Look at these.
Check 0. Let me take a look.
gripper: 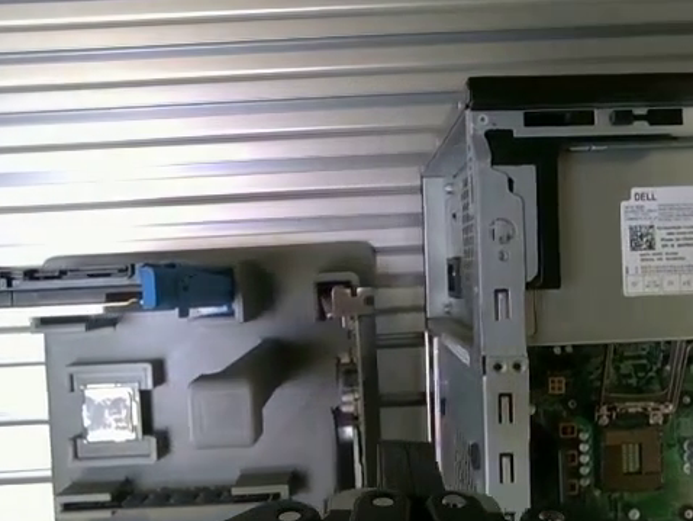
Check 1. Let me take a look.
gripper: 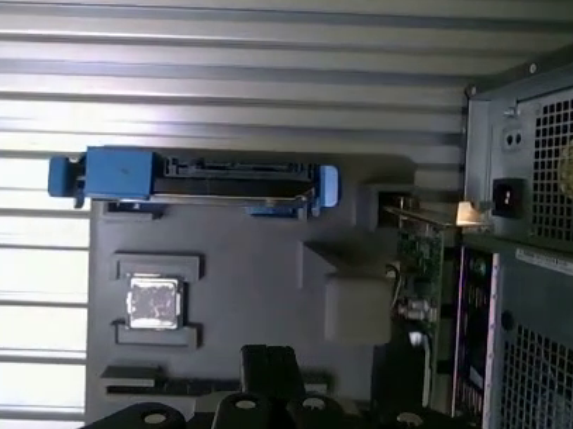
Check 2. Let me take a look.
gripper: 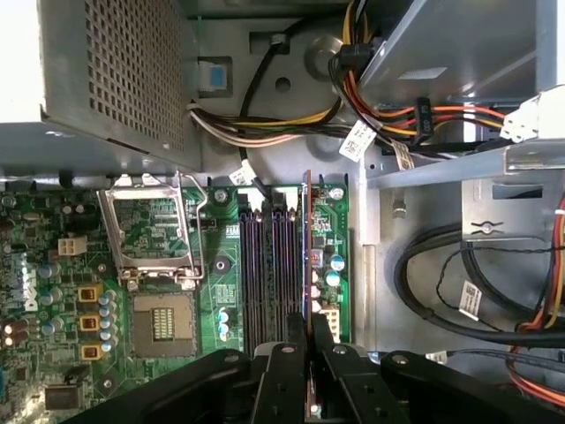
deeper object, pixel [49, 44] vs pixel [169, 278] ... Pixel [169, 278].
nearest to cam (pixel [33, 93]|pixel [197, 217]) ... Pixel [33, 93].
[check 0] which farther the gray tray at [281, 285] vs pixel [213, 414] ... The gray tray at [281, 285].
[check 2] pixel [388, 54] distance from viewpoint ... 14 cm.
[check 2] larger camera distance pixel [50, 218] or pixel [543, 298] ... Pixel [50, 218].
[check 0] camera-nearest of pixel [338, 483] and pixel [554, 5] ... Pixel [338, 483].
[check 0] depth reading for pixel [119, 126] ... 38 cm.
